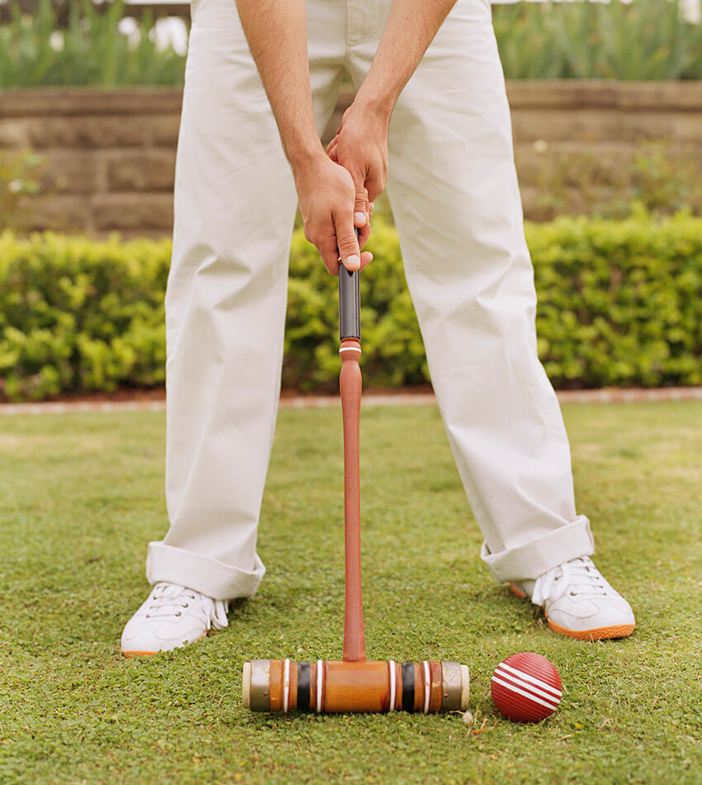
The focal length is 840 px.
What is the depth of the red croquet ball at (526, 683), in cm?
122.7
